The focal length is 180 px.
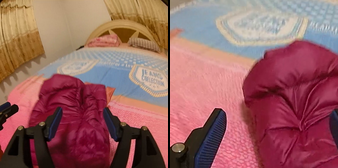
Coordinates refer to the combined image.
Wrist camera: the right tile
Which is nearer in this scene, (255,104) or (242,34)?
(255,104)

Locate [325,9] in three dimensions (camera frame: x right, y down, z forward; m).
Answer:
(0.369, -0.382, 0.835)

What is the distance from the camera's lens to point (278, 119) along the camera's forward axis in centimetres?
20.8

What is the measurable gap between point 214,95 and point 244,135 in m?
0.110

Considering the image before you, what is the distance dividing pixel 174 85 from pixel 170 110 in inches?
2.78

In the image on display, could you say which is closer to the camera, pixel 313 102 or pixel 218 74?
pixel 313 102

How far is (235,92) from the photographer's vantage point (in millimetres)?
364

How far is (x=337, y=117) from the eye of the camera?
0.097 meters

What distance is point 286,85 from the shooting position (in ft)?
0.773

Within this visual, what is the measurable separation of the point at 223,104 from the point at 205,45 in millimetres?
240

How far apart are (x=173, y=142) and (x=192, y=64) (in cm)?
21.8

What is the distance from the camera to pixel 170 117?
296mm

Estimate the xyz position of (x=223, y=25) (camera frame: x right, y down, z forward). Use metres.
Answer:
(-0.113, -0.204, 0.613)

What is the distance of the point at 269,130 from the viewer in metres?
0.200

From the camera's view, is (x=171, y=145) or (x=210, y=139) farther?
(x=171, y=145)

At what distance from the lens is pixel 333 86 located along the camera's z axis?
0.230 meters

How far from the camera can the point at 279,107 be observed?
0.222 m
